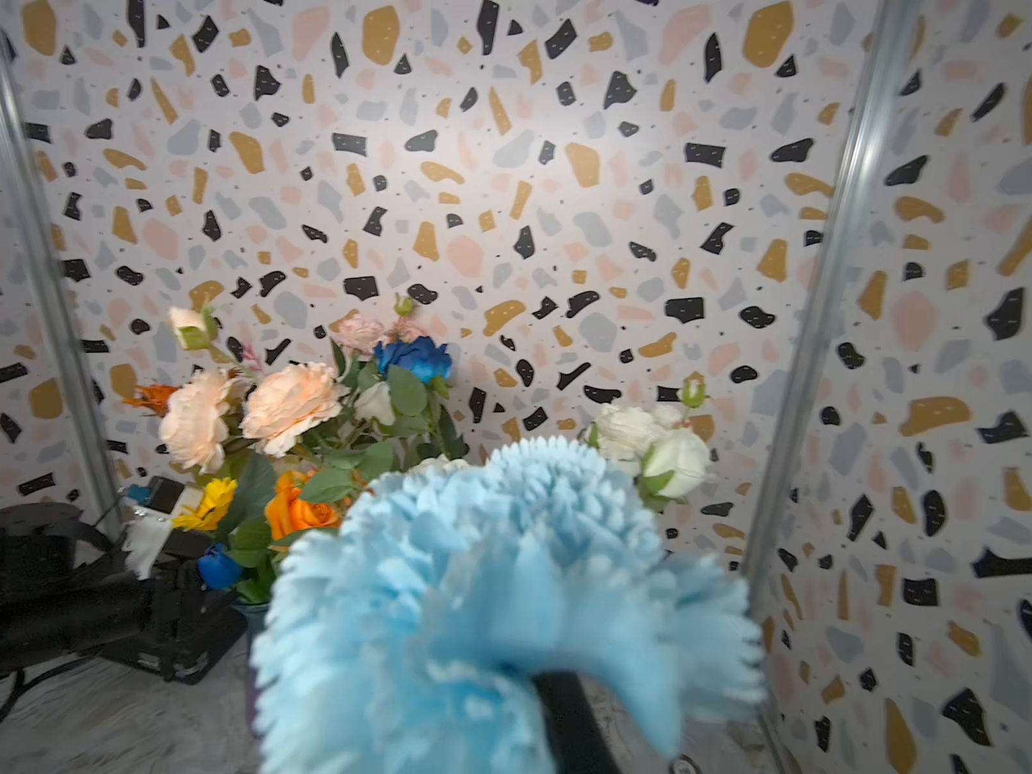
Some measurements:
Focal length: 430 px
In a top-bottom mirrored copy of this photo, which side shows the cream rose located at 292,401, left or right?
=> left
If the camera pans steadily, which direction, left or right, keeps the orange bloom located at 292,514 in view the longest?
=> left
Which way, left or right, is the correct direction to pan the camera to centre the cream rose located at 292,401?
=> left
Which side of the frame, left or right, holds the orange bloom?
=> left
